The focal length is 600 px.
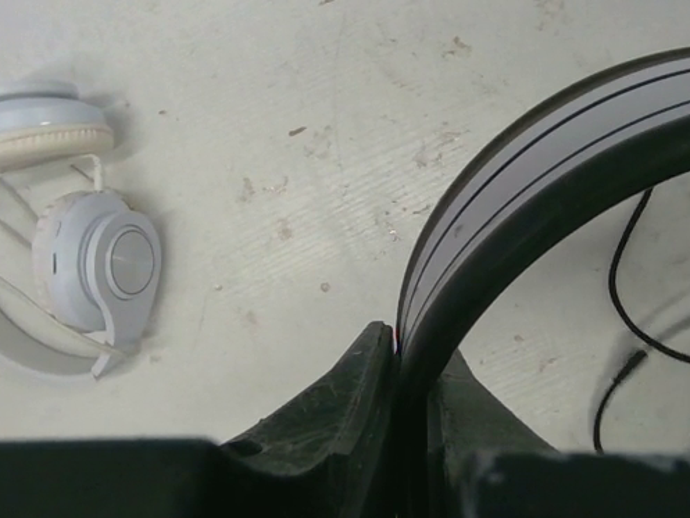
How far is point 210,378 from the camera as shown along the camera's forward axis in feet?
1.484

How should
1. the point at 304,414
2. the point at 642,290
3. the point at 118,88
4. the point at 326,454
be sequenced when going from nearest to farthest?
the point at 326,454
the point at 304,414
the point at 642,290
the point at 118,88

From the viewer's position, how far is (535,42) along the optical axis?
0.392 meters

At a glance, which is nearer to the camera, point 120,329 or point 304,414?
point 304,414

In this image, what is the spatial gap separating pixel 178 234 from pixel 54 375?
0.126 metres

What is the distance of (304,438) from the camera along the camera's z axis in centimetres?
7.9

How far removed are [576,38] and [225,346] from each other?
1.067ft

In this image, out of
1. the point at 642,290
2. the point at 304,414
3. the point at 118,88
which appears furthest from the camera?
the point at 118,88

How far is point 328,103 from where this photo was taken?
0.423 meters

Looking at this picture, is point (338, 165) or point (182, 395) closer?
point (338, 165)

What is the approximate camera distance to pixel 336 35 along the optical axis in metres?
0.419

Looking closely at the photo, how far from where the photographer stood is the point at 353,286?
427mm

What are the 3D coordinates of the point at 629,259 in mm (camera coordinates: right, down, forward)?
(194, 0, 386)

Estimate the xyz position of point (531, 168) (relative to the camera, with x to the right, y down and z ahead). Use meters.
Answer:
(0.032, -0.016, 0.101)

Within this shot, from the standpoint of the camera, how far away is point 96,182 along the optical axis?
0.418 m

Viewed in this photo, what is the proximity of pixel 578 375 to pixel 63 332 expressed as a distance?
0.373m

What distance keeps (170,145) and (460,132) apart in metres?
0.205

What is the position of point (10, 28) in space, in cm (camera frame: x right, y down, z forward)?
(-23.6, -16.4, 46.7)

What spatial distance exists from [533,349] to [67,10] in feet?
1.334

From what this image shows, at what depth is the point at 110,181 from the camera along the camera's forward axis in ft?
1.505

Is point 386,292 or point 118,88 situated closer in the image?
point 386,292

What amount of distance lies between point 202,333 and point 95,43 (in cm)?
21.9

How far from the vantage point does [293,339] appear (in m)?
0.438
